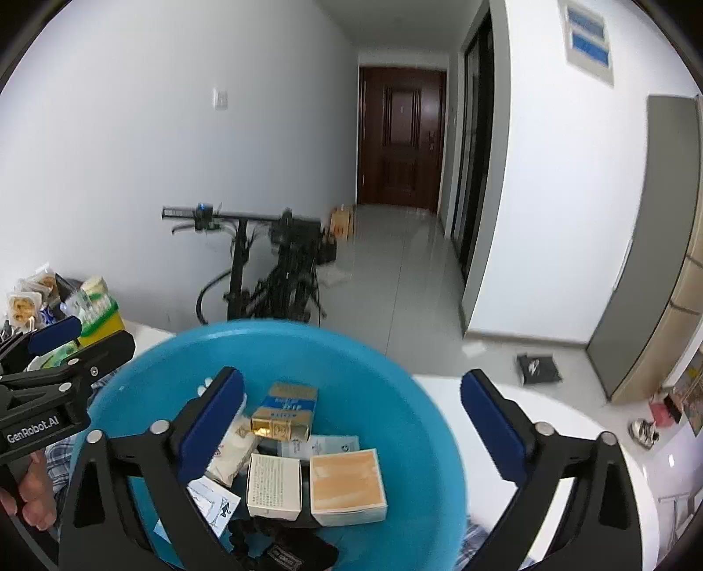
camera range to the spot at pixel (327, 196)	2609 mm
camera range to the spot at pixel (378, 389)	248 mm
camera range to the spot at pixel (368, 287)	1979 mm
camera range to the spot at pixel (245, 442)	221 mm
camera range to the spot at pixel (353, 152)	3322 mm
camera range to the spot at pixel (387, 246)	2664 mm
